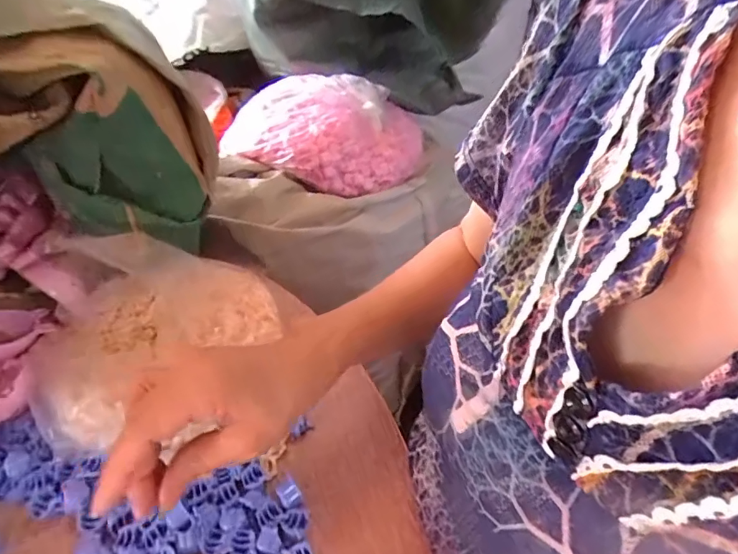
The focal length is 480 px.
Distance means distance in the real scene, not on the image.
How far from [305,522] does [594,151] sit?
287 millimetres

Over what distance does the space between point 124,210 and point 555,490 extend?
406mm

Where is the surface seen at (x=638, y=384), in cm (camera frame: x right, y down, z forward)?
(10.5, 4.2, 18.5)

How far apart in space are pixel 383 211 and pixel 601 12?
1.563 feet

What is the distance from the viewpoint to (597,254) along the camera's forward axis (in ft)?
0.574

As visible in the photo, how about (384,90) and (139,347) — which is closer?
(139,347)

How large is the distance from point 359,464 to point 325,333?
12.0cm

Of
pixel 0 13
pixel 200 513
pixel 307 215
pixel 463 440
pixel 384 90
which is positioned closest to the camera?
pixel 463 440

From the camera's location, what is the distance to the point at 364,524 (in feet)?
1.092

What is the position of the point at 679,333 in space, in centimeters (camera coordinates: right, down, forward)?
(11.1, 2.0, 16.9)

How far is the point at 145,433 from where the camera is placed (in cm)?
24.0

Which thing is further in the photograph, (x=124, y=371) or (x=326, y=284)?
(x=326, y=284)

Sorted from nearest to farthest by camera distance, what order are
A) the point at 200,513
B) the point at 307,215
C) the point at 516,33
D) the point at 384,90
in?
1. the point at 200,513
2. the point at 307,215
3. the point at 384,90
4. the point at 516,33

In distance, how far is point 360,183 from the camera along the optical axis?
26.70 inches

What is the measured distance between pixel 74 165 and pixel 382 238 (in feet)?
1.304

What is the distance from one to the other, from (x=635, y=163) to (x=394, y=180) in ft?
1.772

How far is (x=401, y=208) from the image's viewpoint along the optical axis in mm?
705

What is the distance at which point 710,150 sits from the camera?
15.9cm

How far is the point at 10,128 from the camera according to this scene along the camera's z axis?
0.985 feet

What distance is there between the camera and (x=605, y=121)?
0.659 feet

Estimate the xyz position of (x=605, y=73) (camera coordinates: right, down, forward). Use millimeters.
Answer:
(102, -88, 206)

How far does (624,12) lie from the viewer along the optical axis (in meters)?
0.212

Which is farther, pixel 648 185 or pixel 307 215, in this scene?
pixel 307 215
